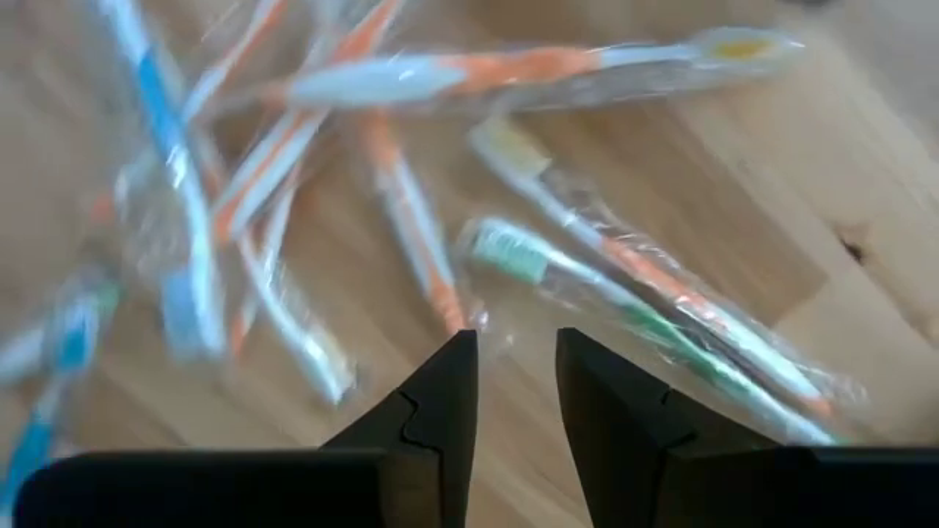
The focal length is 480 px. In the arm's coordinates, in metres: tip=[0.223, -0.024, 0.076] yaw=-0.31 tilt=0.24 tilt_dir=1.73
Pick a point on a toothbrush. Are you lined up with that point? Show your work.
Toothbrush: pixel (503, 244)
Where the gripper would land: (527, 278)
Offset right in the picture ≈ -0.010 m
Offset up in the picture ≈ 0.014 m
Picture right, in the arm's axes = (cos(yaw), sin(yaw)) = (cos(-0.31), sin(-0.31)) = (0.952, -0.305)
Picture up, in the arm's axes = (-sin(yaw), cos(yaw)) = (0.305, 0.952)
Move = offset right · picture right + offset up · picture up = -0.010 · (0.952, -0.305) + 0.014 · (0.305, 0.952) = (-0.005, 0.016) m
Target = tip + move = (0.223, -0.024) + (-0.005, 0.016) = (0.218, -0.008) m
Distance to move = √((-0.005)² + 0.016²) = 0.017 m
Lined up (within 0.02 m)? 0.017 < 0.02, so yes
